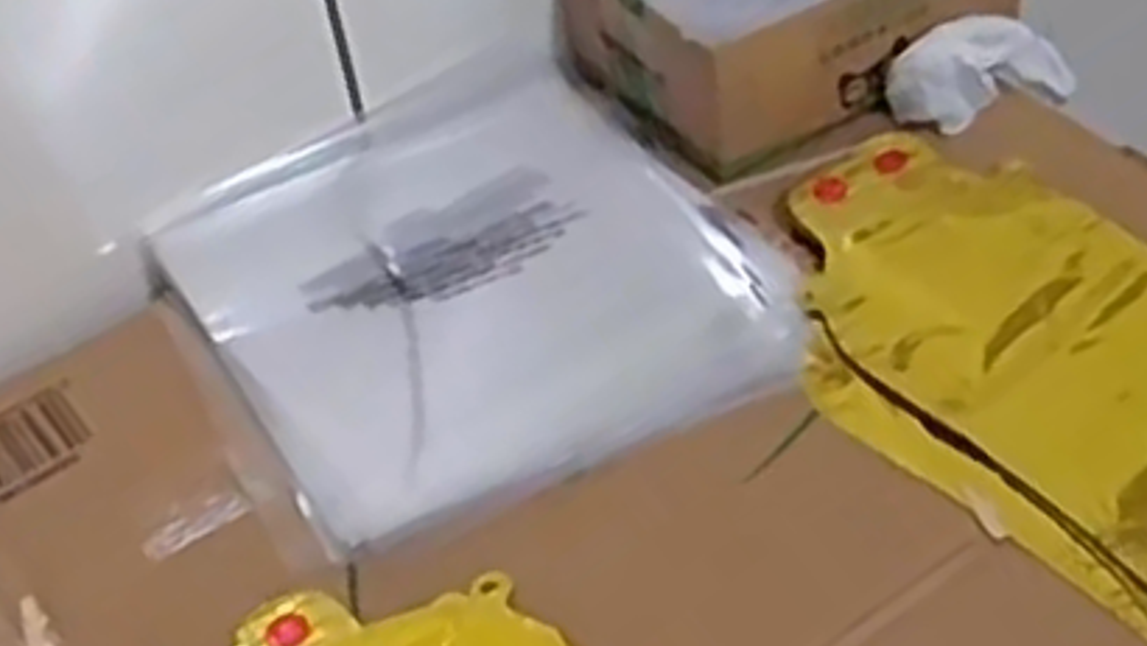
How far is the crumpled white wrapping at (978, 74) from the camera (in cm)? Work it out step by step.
Edges: (885, 105), (1060, 53)
Physical size ≈ 8.4 cm
Size in the image = √((1060 - 885)² + (105 - 53)²) = 183 px
Focal length ≈ 1680 px
Distance from the camera = focal length × physical size / size in the image = 1680 × 8.4 / 183 = 77.1 cm
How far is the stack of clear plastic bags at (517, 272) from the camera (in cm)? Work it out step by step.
Edges: (297, 503), (787, 262)
Physical size ≈ 22.9 cm
Size in the image = √((787 - 297)² + (503 - 262)²) = 546 px
Distance from the camera = focal length × physical size / size in the image = 1680 × 22.9 / 546 = 70.5 cm
